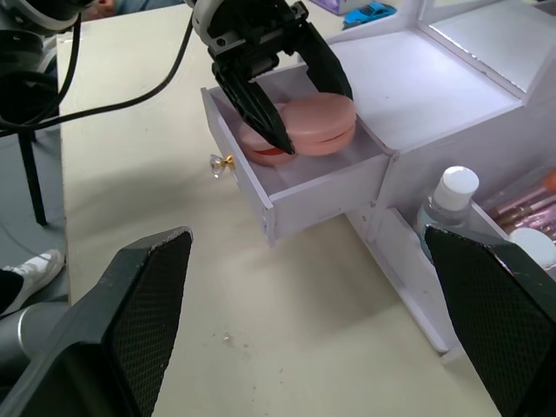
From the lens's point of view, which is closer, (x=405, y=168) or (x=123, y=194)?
(x=405, y=168)

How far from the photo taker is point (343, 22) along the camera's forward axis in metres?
0.620

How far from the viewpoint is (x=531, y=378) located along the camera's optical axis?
62 mm

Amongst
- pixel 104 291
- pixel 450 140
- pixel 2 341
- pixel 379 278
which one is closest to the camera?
pixel 104 291

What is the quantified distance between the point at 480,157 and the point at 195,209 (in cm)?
26.7

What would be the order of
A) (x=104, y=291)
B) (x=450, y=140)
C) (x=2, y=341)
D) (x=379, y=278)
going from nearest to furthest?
1. (x=104, y=291)
2. (x=450, y=140)
3. (x=379, y=278)
4. (x=2, y=341)

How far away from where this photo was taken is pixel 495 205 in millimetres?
305

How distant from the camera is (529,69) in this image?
0.913ft

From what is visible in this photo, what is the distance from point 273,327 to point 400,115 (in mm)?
195

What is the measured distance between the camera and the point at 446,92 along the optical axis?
27.5 cm

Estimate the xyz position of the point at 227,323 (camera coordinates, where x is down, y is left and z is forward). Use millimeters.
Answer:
(97, 44, 285)

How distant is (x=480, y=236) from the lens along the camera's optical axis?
83 millimetres

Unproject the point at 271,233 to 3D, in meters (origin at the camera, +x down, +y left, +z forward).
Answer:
(0.018, 0.006, 0.238)

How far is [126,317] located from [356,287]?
0.866 feet

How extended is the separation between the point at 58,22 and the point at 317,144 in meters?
0.239

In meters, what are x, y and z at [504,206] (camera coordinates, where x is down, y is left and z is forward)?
(-0.001, -0.197, 0.298)

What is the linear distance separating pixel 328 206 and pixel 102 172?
285 mm

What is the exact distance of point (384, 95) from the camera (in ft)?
0.902

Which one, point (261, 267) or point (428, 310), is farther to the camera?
point (261, 267)

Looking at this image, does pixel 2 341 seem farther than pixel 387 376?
Yes

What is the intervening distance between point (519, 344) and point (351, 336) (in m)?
0.227

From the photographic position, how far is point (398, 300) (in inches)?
11.60

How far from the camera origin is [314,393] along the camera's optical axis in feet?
0.827
